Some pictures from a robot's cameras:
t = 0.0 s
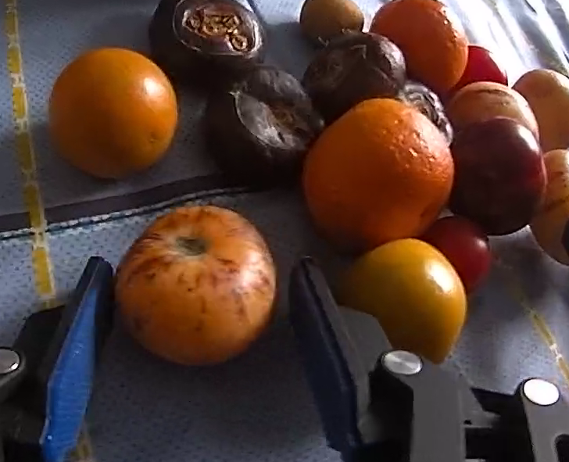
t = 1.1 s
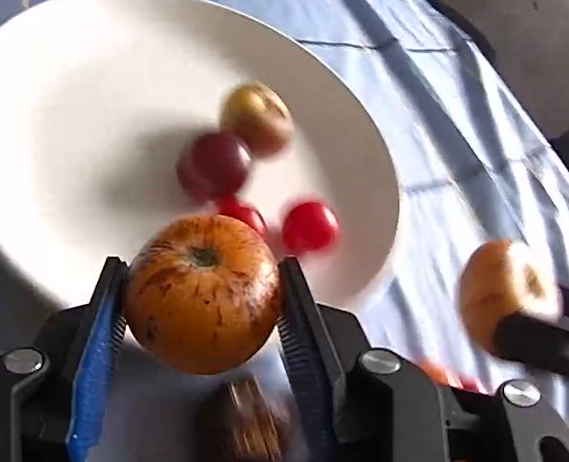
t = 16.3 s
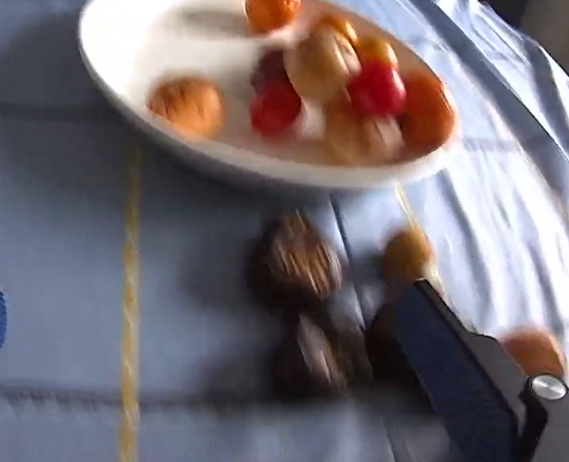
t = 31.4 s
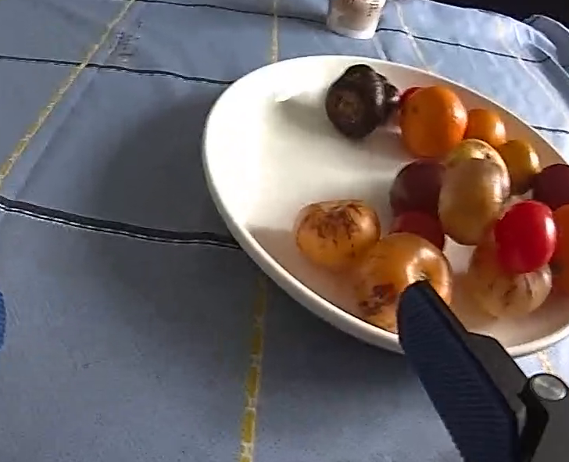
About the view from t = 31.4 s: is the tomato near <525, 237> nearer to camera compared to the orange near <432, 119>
yep
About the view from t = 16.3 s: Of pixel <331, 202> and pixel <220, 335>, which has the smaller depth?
pixel <220, 335>
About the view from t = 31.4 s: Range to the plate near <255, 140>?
roughly 290 mm
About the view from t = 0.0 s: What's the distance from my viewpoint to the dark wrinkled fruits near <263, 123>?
roughly 147 mm
